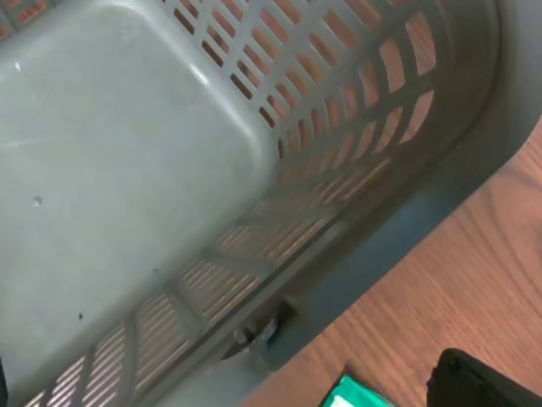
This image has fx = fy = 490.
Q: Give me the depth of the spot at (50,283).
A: 14.9 in
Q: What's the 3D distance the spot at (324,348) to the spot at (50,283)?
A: 9.3 in
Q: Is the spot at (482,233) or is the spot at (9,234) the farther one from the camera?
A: the spot at (482,233)
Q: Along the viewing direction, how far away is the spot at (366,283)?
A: 6.5 in
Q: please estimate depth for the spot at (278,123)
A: 16.6 in
